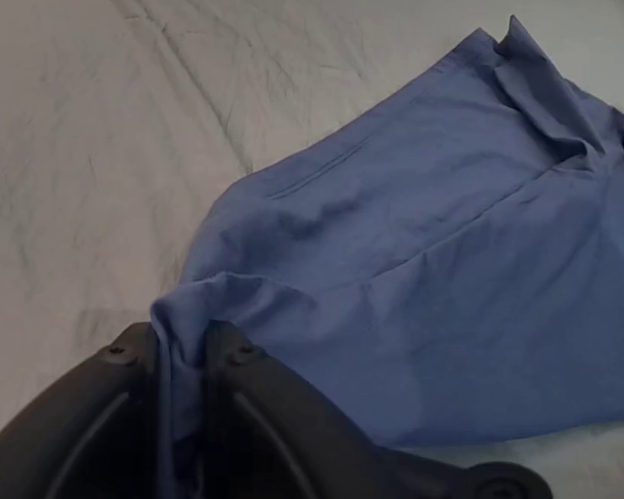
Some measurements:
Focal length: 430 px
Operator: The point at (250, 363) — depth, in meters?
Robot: 0.092 meters.
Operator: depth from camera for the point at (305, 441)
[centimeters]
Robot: 7.2 centimeters.
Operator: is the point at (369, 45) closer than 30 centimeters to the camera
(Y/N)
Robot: N.
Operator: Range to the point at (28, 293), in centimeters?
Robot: 21.2 centimeters.
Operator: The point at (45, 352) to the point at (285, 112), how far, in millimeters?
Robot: 245 millimeters.
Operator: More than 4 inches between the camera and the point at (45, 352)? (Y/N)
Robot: Y.
